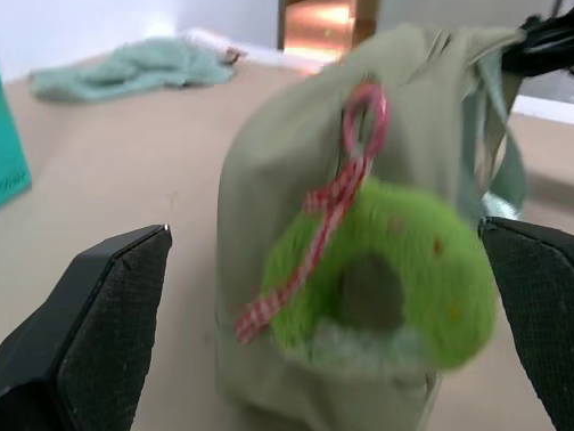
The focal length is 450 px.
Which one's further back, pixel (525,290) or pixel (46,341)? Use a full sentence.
Of pixel (525,290) and pixel (46,341), the one sitting further away is pixel (525,290).
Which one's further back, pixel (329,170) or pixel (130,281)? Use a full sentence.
Of pixel (329,170) and pixel (130,281), the one sitting further away is pixel (329,170).
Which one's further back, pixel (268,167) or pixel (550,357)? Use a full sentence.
Of pixel (268,167) and pixel (550,357), the one sitting further away is pixel (268,167).
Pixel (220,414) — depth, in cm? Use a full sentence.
In camera coordinates, pixel (220,414) has a depth of 21.8 cm.
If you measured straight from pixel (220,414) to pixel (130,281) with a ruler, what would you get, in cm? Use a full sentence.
Pixel (220,414) and pixel (130,281) sit about 16.1 cm from each other.
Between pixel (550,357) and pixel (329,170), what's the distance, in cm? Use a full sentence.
Pixel (550,357) and pixel (329,170) sit about 7.6 cm from each other.
